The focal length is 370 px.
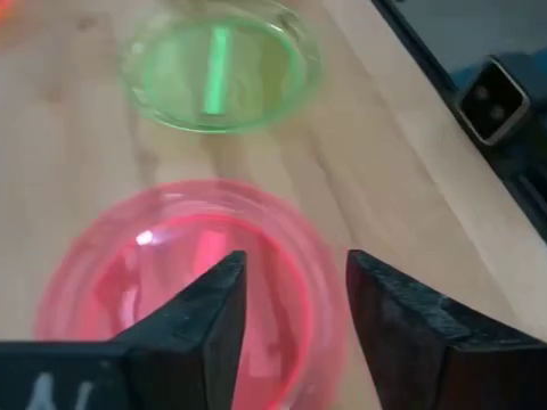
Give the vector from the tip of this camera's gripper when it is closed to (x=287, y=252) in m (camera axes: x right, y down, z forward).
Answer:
(0.001, 0.008, 0.109)

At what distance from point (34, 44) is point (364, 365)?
347 mm

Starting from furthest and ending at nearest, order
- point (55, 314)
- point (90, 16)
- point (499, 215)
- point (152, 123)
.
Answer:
point (90, 16), point (152, 123), point (499, 215), point (55, 314)

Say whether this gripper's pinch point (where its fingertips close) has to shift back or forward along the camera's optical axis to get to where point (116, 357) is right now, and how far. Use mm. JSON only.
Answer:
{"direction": "back", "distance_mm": 75}

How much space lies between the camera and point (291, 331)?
0.195 metres

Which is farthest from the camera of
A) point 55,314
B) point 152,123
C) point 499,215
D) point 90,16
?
point 90,16

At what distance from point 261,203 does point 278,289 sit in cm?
5.7

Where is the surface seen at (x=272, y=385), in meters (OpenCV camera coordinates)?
(0.000, 0.090, 0.182)

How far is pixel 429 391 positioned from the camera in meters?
0.065

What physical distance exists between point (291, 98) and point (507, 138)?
14.9 centimetres

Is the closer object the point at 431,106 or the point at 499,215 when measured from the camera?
the point at 499,215

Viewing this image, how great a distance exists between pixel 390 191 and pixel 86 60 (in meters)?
0.258

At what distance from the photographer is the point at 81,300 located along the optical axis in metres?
0.199

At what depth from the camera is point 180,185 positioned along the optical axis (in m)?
0.239

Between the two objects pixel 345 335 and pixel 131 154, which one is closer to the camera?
pixel 345 335

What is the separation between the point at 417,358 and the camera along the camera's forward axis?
68 millimetres

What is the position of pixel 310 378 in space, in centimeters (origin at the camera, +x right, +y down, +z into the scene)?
(1.9, 8.7, 18.5)

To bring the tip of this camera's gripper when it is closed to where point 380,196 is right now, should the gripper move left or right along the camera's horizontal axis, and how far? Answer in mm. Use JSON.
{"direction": "right", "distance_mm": 61}

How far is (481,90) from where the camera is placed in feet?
0.809

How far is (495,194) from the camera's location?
0.246 meters

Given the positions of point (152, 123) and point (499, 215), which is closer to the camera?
point (499, 215)

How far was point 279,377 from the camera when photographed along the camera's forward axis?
0.604 feet

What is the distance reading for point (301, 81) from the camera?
291 millimetres

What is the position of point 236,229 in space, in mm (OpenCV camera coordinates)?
(-23, 15, 224)

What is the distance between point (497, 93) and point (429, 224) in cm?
9.4

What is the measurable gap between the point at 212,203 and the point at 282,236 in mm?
49

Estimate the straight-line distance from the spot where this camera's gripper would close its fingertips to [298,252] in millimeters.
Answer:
110
